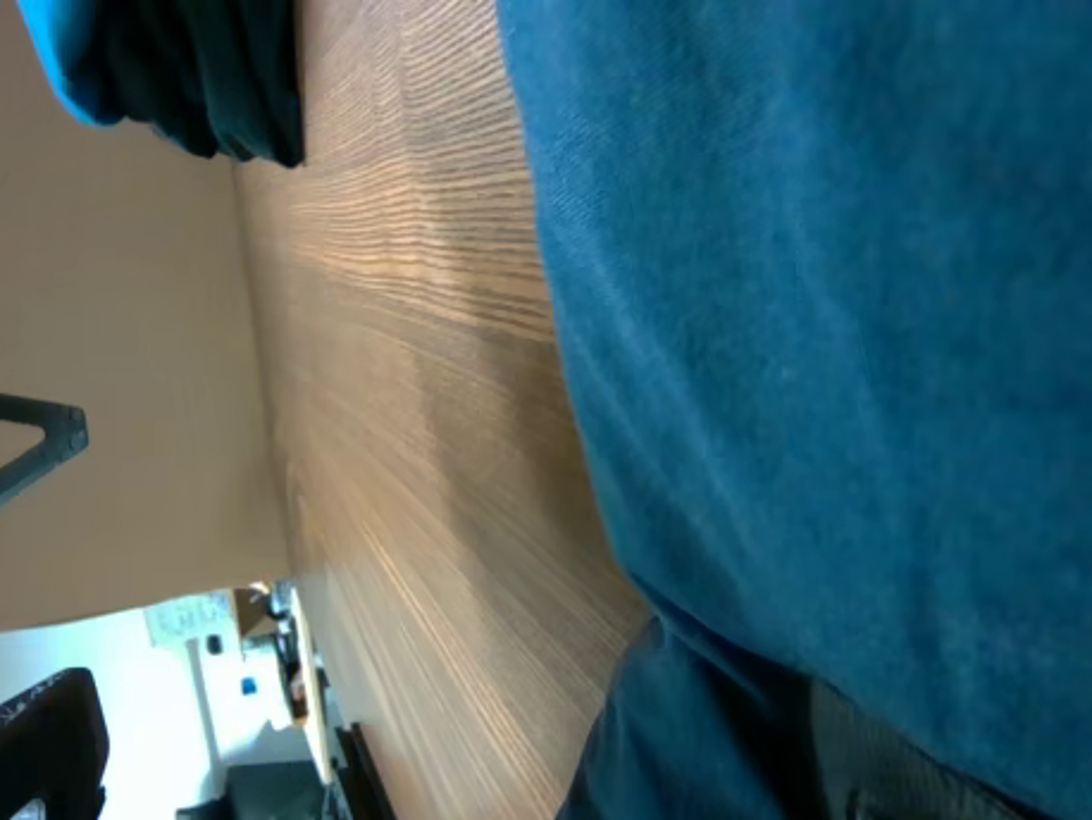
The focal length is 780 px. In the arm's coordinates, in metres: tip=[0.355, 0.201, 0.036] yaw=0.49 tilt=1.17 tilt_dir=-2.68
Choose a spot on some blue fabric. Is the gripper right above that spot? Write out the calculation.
Blue fabric: at (888, 201)
Spot straight below the gripper: (726, 633)
Gap right in the picture ≈ 0.011 m
Gap up in the picture ≈ 0.060 m
Picture right, in the arm's axes = (cos(yaw), sin(yaw)) = (cos(0.49), sin(0.49)) = (0.882, 0.471)
Picture up, in the arm's axes = (-sin(yaw), cos(yaw)) = (-0.471, 0.882)
Move = gap right × picture right + gap up × picture up = 0.011 × (0.882, 0.471) + 0.060 × (-0.471, 0.882) = (-0.019, 0.058) m
Target = tip + move = (0.355, 0.201) + (-0.019, 0.058) = (0.336, 0.259) m
Length of the move = √((-0.019)² + 0.058²) = 0.061 m
Lined up (within 0.02 m)? 0.061 ≥ 0.02, so no
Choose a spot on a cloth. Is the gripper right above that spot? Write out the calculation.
Cloth: at (172, 63)
Spot straight below the gripper: (726, 633)
Gap right in the picture ≈ -0.403 m
Gap up in the picture ≈ 0.088 m
Picture right, in the arm's axes = (cos(yaw), sin(yaw)) = (cos(0.49), sin(0.49)) = (0.882, 0.471)
Picture up, in the arm's axes = (-sin(yaw), cos(yaw)) = (-0.471, 0.882)
Move = gap right × picture right + gap up × picture up = -0.403 × (0.882, 0.471) + 0.088 × (-0.471, 0.882) = (-0.397, -0.112) m
Target = tip + move = (0.355, 0.201) + (-0.397, -0.112) = (-0.042, 0.089) m
Length of the move = √((-0.397)² + (-0.112)²) = 0.412 m
Lined up (within 0.02 m)? 0.412 ≥ 0.02, so no
